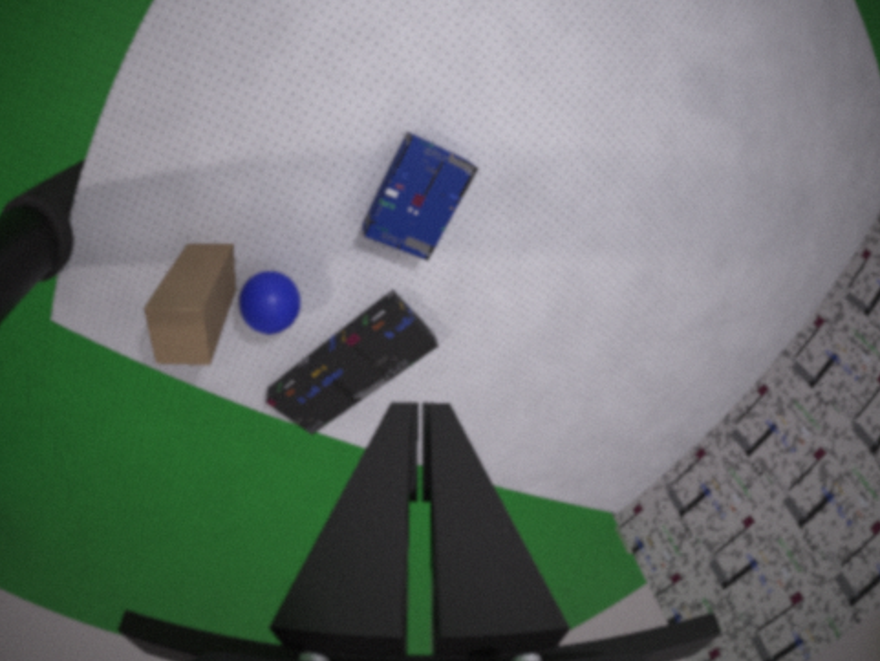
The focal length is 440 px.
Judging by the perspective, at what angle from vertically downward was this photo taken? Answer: approx. 36 degrees
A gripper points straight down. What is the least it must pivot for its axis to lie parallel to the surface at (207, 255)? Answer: approx. 0 degrees
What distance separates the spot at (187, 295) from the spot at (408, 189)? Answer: approx. 187 millimetres
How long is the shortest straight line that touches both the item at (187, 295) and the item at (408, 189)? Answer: approx. 117 millimetres
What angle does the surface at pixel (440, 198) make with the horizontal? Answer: approx. 0 degrees
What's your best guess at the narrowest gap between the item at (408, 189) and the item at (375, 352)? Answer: approx. 49 millimetres
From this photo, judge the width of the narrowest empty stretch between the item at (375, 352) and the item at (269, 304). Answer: approx. 50 millimetres
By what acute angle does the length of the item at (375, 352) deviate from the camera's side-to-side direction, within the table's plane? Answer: approx. 35 degrees
